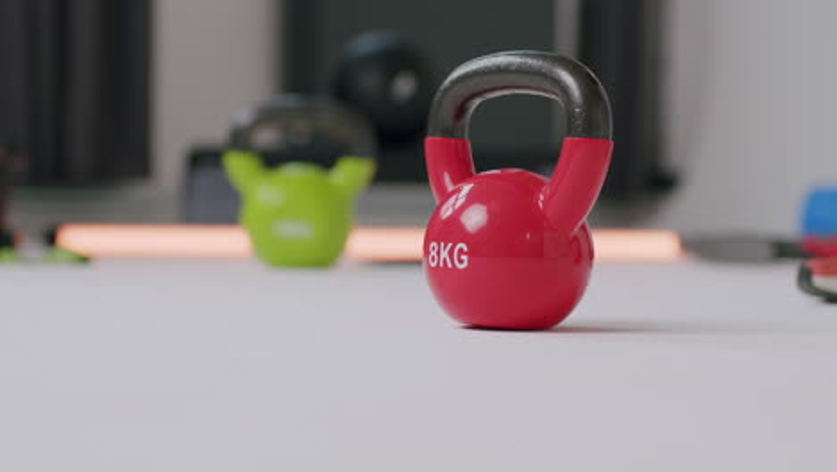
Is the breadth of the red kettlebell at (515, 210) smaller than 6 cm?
no
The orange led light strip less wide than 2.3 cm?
no
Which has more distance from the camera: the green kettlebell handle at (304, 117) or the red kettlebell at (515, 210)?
the green kettlebell handle
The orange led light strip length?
85 cm
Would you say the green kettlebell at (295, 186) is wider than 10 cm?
yes
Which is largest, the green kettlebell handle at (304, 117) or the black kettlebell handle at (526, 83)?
the green kettlebell handle
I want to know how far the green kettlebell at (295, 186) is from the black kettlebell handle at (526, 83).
73 cm
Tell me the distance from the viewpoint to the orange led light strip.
256 cm
